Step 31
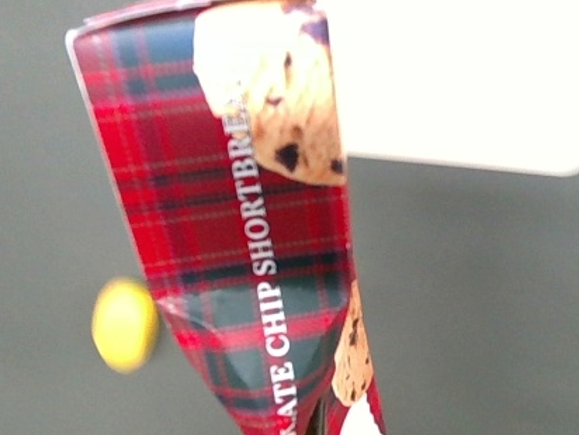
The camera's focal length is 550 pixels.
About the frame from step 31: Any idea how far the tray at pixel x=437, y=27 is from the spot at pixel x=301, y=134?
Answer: 406 millimetres
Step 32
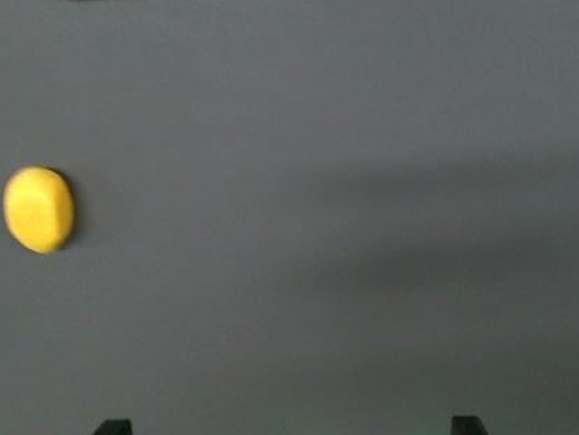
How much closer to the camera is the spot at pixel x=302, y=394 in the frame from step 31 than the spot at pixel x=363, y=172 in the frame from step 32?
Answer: 424 millimetres
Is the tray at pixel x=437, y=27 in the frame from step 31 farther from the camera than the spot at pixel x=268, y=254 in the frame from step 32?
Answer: no
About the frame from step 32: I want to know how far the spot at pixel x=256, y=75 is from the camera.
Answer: 521 millimetres
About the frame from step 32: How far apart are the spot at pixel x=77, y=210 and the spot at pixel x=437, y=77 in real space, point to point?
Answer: 379 millimetres
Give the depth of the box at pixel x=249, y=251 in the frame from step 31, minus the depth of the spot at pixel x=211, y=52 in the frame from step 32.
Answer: -409 millimetres
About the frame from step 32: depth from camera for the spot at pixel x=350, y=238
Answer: 559 millimetres
